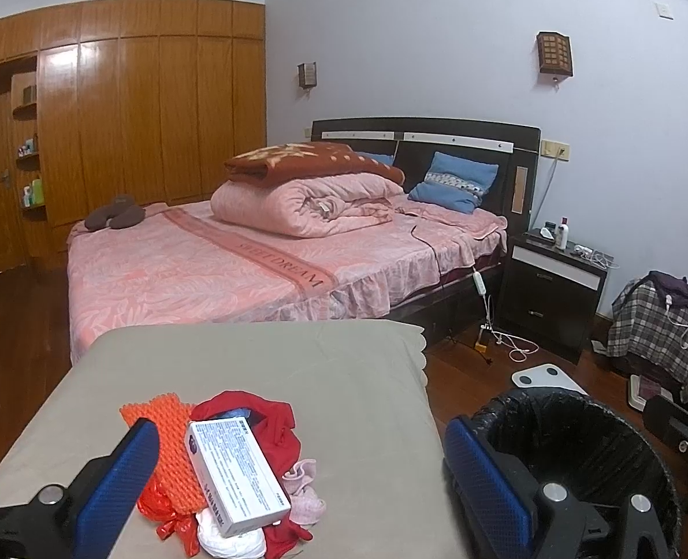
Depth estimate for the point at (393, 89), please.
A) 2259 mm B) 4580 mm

A) 2259 mm

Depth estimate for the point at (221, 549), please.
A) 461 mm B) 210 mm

B) 210 mm

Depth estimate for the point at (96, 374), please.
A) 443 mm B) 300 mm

A) 443 mm

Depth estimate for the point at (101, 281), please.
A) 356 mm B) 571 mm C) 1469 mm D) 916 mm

D) 916 mm

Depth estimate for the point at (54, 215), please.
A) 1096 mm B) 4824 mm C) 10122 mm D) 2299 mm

D) 2299 mm

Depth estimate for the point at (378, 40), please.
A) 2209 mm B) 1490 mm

A) 2209 mm

